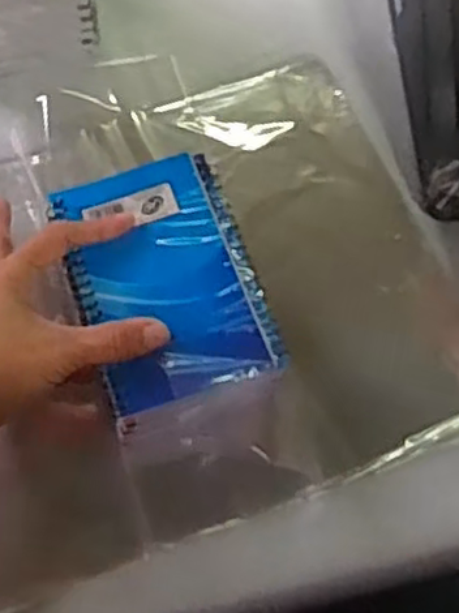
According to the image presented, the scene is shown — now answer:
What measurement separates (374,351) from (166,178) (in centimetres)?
15.5

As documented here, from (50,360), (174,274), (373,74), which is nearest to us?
(50,360)

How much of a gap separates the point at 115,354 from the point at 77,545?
116 mm

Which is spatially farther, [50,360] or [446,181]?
[446,181]

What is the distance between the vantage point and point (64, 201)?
1.481ft

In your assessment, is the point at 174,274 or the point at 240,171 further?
the point at 240,171

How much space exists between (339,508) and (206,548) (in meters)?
0.07

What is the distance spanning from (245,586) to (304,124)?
11.22 inches

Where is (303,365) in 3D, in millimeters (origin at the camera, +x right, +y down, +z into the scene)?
(41, 33, 484)

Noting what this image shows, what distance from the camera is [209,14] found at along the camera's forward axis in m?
0.59

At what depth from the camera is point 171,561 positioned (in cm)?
44.6

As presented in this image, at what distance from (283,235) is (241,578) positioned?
0.20m

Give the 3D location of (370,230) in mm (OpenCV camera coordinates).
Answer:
(85, -47, 522)

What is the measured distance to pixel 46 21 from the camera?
1.687ft

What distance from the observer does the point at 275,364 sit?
0.43 meters

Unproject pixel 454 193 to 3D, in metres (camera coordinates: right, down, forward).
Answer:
(0.130, -0.066, 0.503)

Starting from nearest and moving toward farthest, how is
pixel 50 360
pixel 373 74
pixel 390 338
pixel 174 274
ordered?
pixel 50 360 → pixel 174 274 → pixel 390 338 → pixel 373 74

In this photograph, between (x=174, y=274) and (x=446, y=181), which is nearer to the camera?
(x=174, y=274)

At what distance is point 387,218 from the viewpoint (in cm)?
52.5

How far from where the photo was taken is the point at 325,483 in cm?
45.8

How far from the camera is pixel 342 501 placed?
46.4 cm

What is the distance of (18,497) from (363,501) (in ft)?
0.61

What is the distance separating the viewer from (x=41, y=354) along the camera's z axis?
390mm
